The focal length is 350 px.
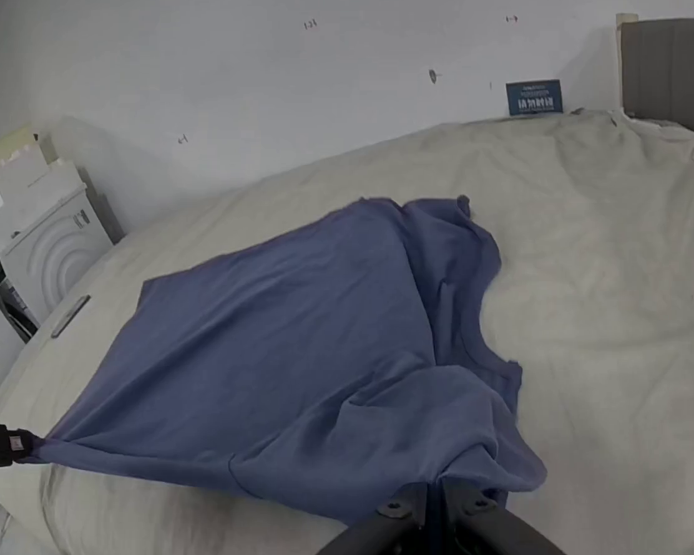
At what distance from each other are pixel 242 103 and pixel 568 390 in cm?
136.0

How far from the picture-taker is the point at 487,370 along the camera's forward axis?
25.8 centimetres

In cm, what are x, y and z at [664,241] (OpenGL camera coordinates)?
(34.2, 5.5, -28.2)

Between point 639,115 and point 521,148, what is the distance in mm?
446

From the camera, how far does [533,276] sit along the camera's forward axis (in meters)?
0.33

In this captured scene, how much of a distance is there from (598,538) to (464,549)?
0.16 m

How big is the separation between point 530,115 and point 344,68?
2.045 feet

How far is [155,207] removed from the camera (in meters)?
1.57

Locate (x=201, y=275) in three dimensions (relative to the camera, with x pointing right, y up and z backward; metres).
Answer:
(-0.254, 0.010, -0.599)

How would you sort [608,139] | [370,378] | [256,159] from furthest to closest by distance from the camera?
[256,159]
[608,139]
[370,378]

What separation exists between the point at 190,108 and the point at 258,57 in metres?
0.35

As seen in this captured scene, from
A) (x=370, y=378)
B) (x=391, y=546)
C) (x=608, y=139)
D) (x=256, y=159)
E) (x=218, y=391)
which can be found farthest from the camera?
(x=256, y=159)

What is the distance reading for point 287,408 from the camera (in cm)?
30.0

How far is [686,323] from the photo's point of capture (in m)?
0.20

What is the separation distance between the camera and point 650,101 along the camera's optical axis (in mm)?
590

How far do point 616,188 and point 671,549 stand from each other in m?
0.46

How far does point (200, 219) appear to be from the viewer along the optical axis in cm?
104.2

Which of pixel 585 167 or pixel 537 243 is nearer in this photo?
pixel 537 243

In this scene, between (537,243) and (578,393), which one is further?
(537,243)

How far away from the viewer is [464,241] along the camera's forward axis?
1.254ft

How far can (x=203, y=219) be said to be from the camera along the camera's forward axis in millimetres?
1032

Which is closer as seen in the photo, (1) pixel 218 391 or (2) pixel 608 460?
(2) pixel 608 460

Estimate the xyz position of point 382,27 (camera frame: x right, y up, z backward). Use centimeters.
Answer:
(5.7, 80.1, -96.7)
